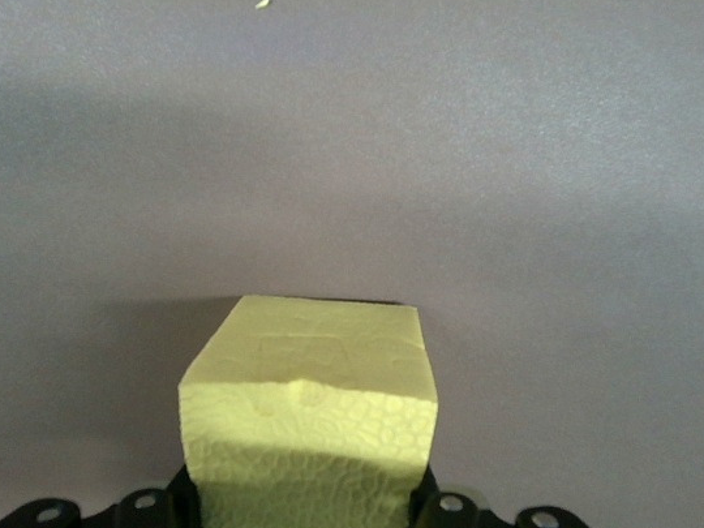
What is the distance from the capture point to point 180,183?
0.159m

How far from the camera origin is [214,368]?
12.1 cm

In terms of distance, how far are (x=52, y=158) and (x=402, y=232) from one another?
11.1 cm

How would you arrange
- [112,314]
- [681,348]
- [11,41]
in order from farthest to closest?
[681,348] > [112,314] > [11,41]

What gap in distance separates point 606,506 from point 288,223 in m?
0.174

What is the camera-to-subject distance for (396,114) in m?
0.159

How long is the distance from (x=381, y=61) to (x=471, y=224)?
5.9 cm

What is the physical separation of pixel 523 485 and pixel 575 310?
75 mm

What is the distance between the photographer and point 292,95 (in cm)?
15.5

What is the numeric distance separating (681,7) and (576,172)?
57mm

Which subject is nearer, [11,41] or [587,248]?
[11,41]

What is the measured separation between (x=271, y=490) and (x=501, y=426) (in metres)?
0.104

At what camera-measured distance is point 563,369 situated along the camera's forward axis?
0.615ft

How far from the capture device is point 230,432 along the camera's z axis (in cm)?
11.7

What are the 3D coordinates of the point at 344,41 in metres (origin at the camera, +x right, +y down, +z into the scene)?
(-0.002, -0.067, 0.153)

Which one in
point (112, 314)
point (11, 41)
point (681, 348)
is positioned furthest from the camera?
point (681, 348)

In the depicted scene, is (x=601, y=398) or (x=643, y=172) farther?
(x=601, y=398)

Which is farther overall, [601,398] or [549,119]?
[601,398]

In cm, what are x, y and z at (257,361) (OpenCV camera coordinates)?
(-2.3, 2.4, 12.5)

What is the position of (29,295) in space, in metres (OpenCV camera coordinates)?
(-0.106, 0.010, 0.163)

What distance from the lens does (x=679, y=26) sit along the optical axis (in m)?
0.160

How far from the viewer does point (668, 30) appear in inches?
6.32

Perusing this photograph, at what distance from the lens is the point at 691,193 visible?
17.5cm
